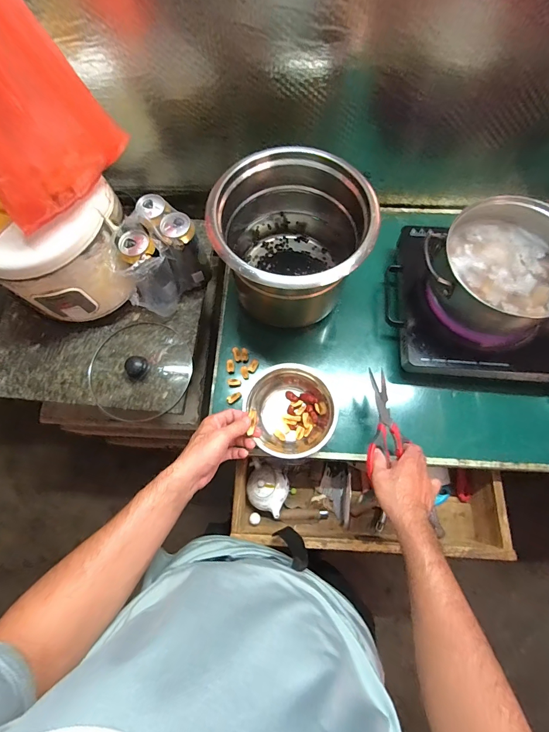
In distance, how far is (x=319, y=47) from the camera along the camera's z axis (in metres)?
0.519

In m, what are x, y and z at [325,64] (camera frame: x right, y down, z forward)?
(0.084, -0.496, 0.545)

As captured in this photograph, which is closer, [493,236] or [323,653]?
[323,653]

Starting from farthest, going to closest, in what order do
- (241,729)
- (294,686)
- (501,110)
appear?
(501,110)
(294,686)
(241,729)

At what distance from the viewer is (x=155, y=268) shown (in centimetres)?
61.8

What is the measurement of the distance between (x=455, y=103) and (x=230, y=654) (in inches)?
33.45

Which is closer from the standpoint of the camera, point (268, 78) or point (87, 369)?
point (268, 78)

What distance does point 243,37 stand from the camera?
0.514 metres

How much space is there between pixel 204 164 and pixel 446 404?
29.27 inches

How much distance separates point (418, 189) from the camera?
75.8 cm

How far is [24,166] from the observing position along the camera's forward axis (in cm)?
43.1

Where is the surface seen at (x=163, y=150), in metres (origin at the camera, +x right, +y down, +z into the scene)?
(-0.243, -0.473, 0.727)

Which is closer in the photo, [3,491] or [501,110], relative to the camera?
[501,110]

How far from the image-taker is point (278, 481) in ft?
2.275

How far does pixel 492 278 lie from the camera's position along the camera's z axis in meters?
0.578

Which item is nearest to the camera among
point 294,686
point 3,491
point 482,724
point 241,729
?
point 241,729

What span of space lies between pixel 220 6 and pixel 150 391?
0.632 m

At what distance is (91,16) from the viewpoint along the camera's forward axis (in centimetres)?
49.5

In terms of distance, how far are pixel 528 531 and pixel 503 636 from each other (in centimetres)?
41.1

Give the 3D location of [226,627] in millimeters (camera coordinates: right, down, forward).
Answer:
(-39, 213, 270)

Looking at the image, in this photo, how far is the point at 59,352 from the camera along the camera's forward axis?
2.363ft

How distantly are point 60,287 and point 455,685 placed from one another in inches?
29.98

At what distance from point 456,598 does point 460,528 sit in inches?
16.39
